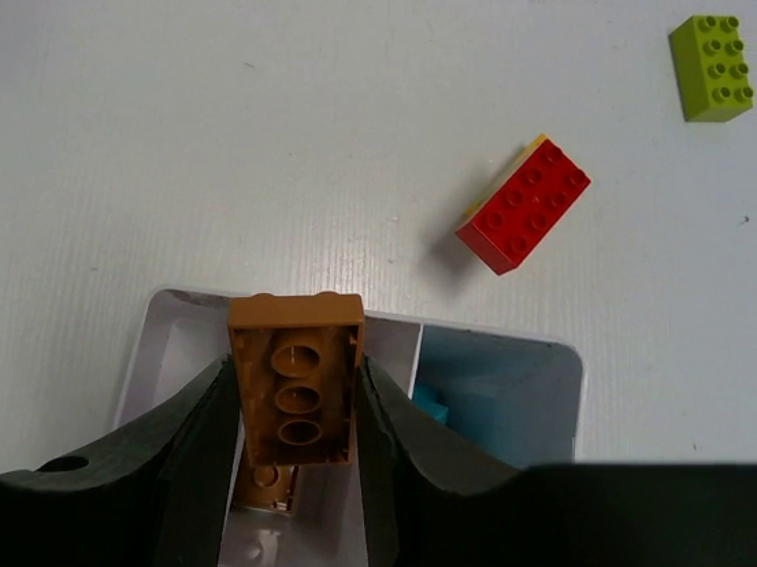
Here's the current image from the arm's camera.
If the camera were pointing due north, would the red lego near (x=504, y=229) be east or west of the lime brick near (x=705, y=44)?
West
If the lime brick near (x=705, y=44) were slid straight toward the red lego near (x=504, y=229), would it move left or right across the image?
Left
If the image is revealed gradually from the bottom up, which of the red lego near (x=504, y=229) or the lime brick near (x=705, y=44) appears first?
The red lego
